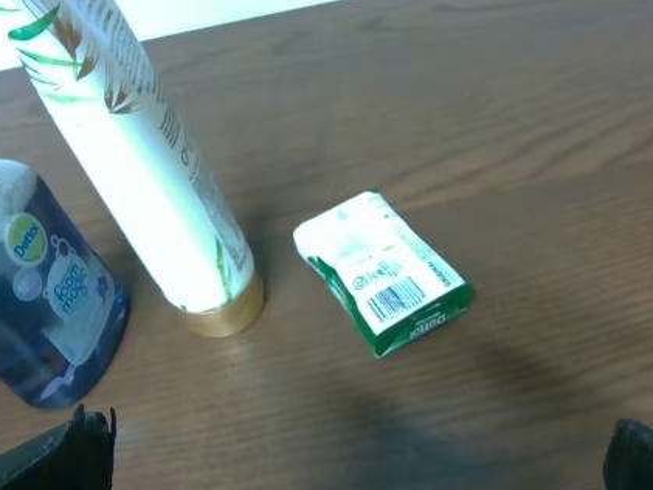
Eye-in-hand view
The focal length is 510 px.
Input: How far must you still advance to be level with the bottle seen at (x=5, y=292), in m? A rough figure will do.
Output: 0.11 metres
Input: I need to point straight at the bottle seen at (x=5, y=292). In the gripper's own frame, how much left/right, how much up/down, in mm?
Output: 146 millimetres left, 22 millimetres down
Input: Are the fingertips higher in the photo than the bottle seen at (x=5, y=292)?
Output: no
